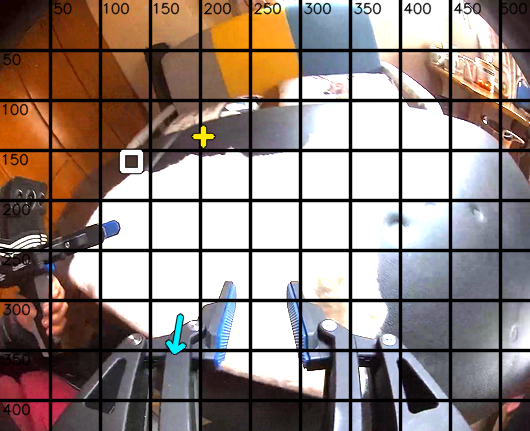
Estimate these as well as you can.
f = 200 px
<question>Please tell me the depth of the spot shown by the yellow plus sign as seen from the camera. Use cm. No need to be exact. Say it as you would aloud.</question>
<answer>forty-two centimetres</answer>
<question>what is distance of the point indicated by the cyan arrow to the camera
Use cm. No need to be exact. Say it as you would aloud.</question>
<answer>six centimetres</answer>
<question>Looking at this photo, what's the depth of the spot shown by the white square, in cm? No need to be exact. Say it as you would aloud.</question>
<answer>fifty-four centimetres</answer>
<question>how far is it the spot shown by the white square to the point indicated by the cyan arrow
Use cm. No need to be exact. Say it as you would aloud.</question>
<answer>sixty-eight centimetres</answer>
